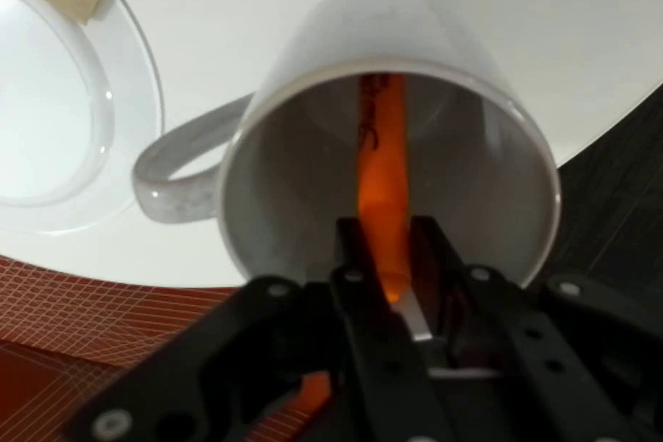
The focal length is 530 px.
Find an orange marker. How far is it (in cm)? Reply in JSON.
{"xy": [382, 94], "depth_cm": 18.6}
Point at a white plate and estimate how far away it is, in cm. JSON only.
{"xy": [0, 100], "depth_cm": 26.7}
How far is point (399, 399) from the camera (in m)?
0.08
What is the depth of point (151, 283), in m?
0.33
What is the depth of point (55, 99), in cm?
26.2
